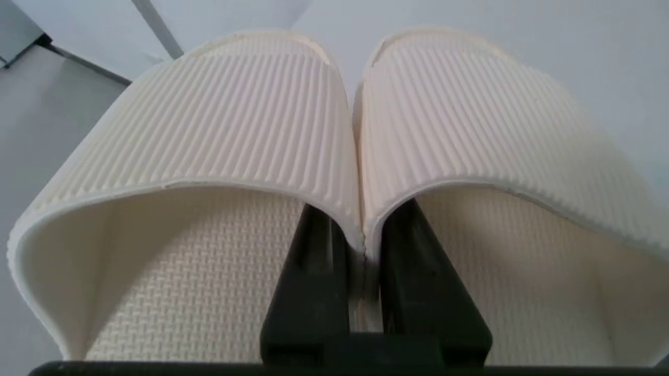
So how far away from us is the spot at pixel (492, 25) in this picture? Report lengths in m. Digits only.

0.324

What's the range from the camera to the spot at pixel (514, 43)? Report lengths in m. Digits only.

0.310

Say the depth of the spot at pixel (409, 21). Report lengths in m. Digits only.

0.349

In the actual world, the spot at pixel (409, 21) is how far from the spot at pixel (514, 43)? Report lengths in m. Digits only.

0.104

